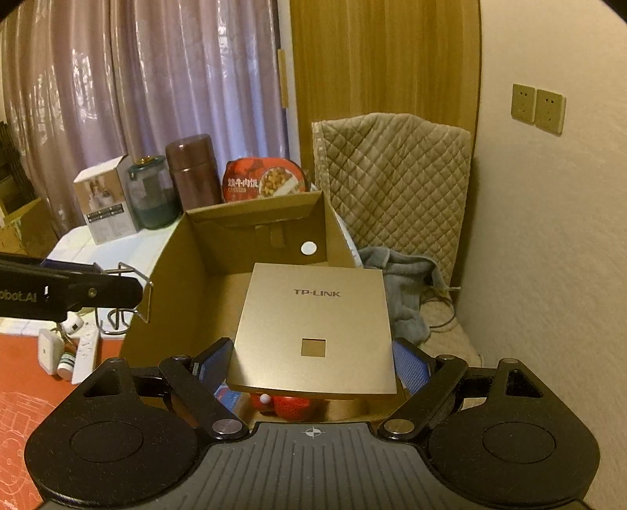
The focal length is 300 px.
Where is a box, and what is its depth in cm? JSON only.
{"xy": [314, 335], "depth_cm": 14.5}
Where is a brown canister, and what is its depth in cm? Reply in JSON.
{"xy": [190, 156], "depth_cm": 56.7}
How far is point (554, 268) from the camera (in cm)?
49.1
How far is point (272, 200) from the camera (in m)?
0.418
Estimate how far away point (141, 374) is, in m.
0.077
